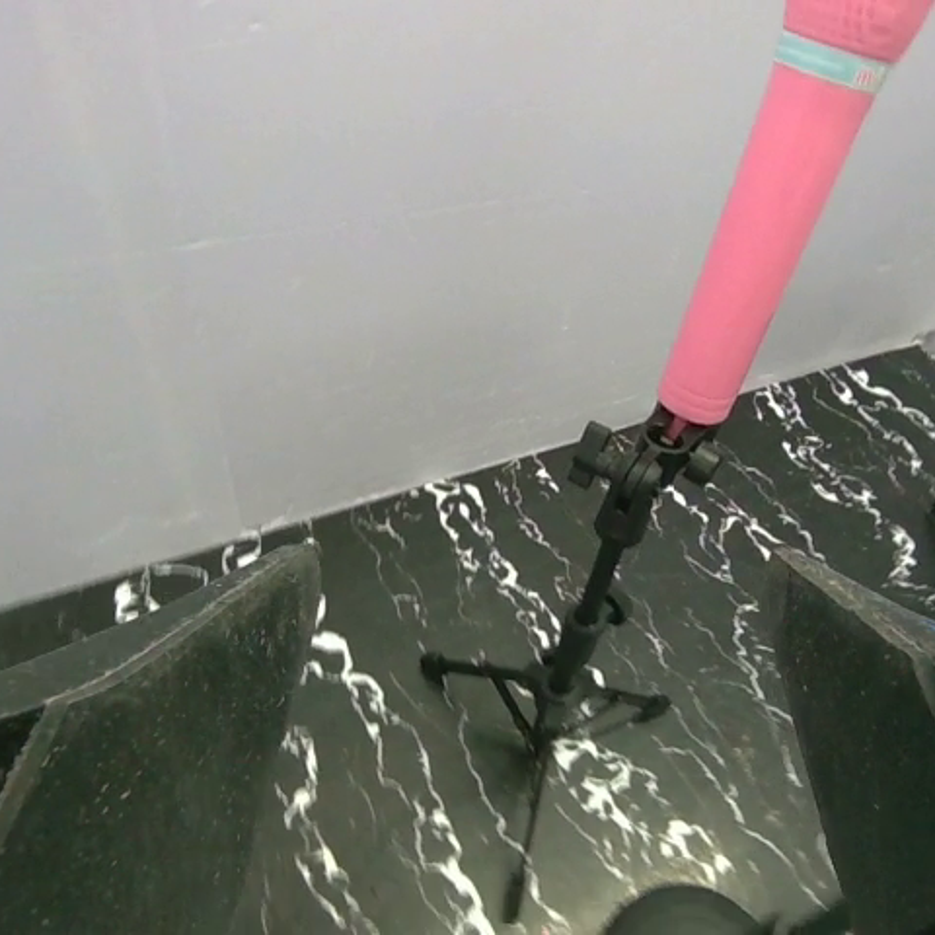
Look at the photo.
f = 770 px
### Quick one: lateral offset from the jaws to the pink microphone?
Right 90 mm.

### How far does the arm still need to advance before the fingertips are even with the pink microphone?
About 166 mm.

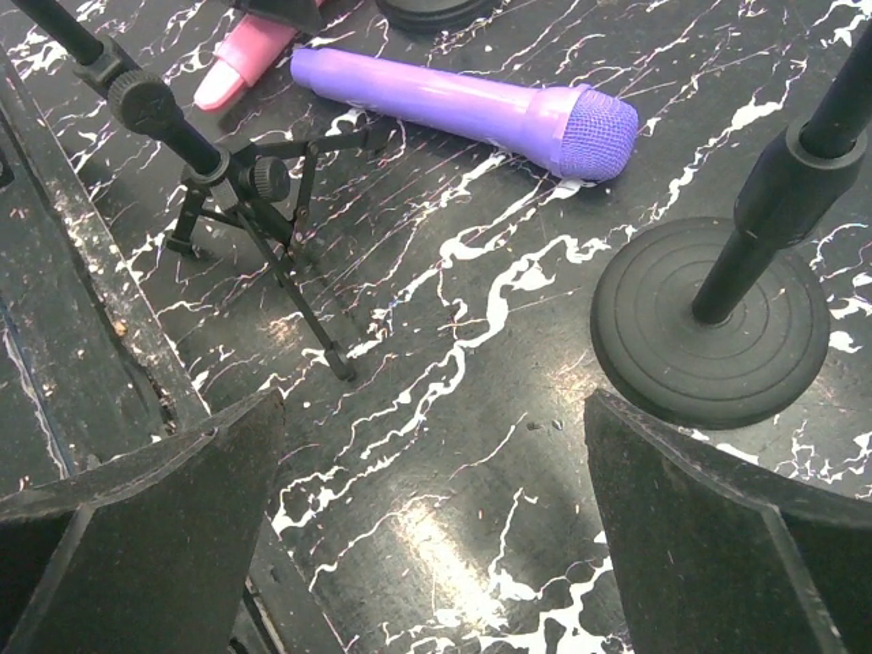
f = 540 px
### Quick one: lateral offset from the jaws to the plain purple microphone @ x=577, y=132?
Right 73 mm.

### How far does the arm still need to advance before the fingertips are even with the plain purple microphone?
About 174 mm.

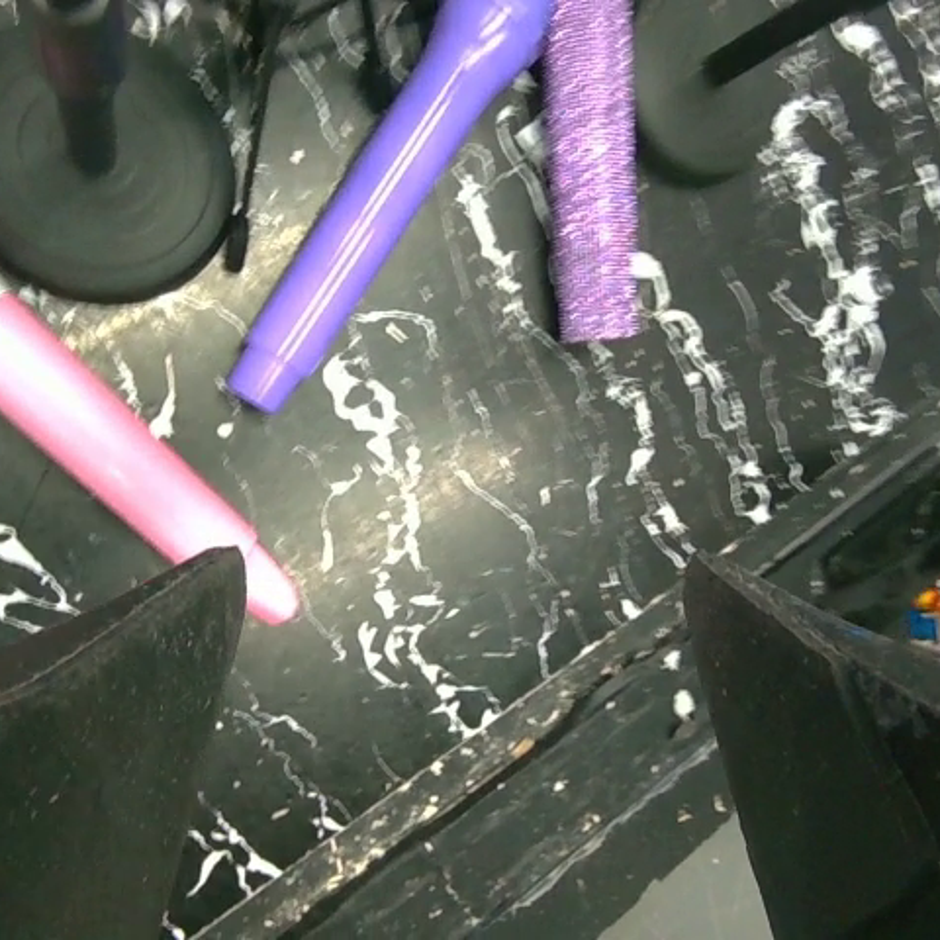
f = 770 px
### Quick one: lateral offset from the jaws to the glittery purple microphone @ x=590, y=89?
Right 56 mm.

### How far does the arm still need to advance before the fingertips are even with the glittery purple microphone?
About 288 mm.

